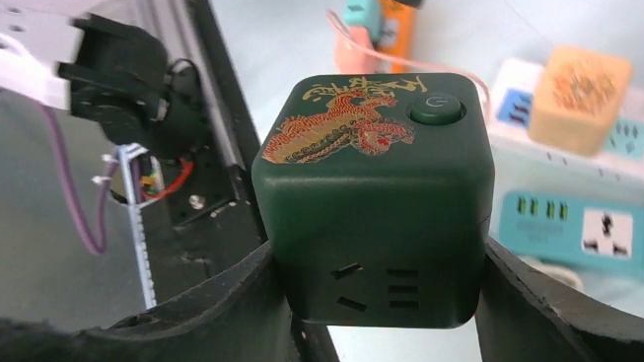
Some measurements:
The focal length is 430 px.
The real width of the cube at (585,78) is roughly 56 millimeters.
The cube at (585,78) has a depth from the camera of 296 millimeters.
